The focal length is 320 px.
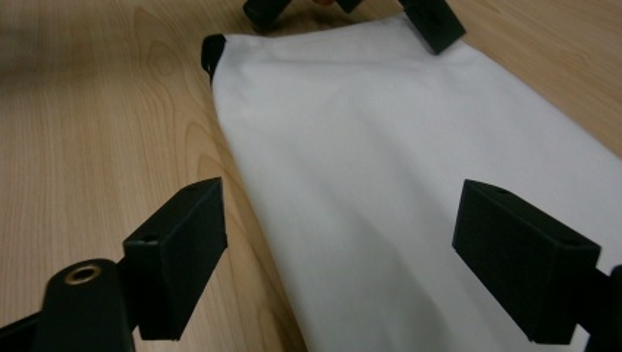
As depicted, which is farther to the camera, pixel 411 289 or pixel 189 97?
pixel 189 97

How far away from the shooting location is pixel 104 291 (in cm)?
5.5

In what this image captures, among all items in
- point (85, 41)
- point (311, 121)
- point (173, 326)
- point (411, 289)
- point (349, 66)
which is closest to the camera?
point (173, 326)

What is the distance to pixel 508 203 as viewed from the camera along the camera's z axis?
7.9cm

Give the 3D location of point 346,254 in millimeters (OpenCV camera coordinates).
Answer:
(15, 33, 132)

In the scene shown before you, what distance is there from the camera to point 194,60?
0.232 m

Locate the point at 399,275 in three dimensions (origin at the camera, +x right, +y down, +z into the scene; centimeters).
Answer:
(3.6, 4.0, 12.7)

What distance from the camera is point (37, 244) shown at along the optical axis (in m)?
0.149

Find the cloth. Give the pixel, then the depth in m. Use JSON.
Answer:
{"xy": [367, 163], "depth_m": 0.154}

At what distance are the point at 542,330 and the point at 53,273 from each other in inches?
7.09

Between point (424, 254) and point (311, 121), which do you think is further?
point (311, 121)

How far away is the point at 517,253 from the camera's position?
7.2cm

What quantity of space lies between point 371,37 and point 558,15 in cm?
17.8

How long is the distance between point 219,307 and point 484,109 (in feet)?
0.551

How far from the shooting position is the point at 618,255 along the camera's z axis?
13.8 centimetres

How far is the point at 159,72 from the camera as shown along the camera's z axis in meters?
0.224

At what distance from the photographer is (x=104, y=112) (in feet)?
0.659

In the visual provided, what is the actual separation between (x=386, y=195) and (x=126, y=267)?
10.8cm
